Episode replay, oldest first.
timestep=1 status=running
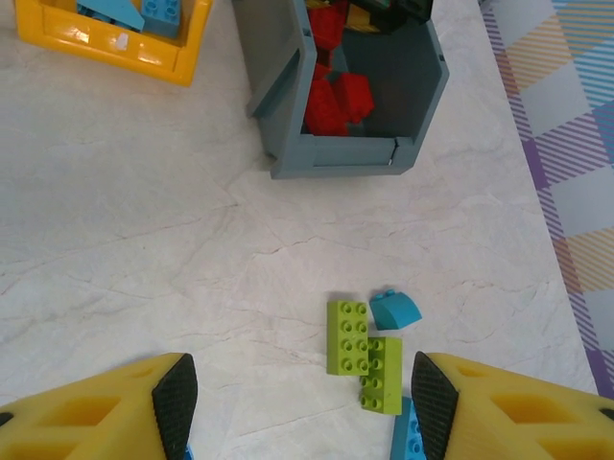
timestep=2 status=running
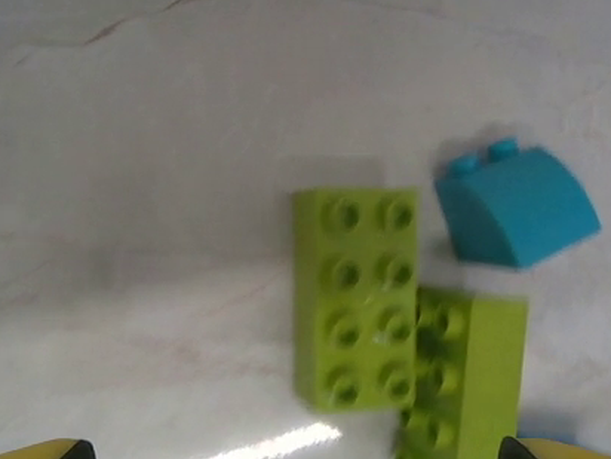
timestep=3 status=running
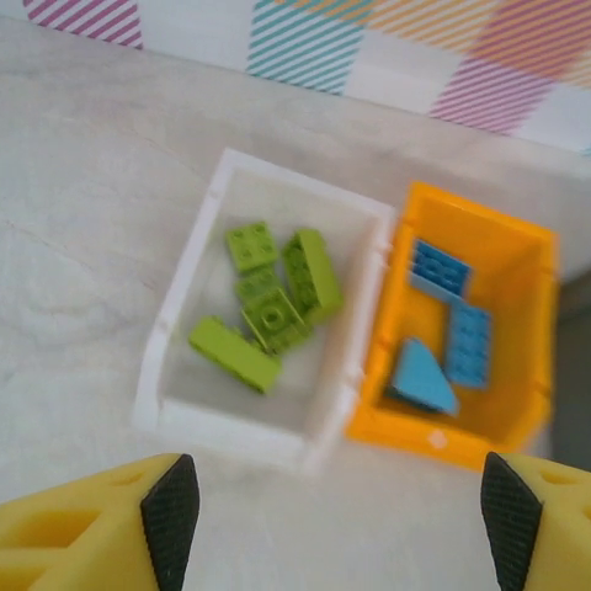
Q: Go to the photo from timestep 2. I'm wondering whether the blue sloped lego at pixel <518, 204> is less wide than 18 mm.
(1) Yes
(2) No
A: 2
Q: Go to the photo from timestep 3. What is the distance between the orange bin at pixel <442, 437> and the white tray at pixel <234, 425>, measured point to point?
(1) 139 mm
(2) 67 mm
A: 1
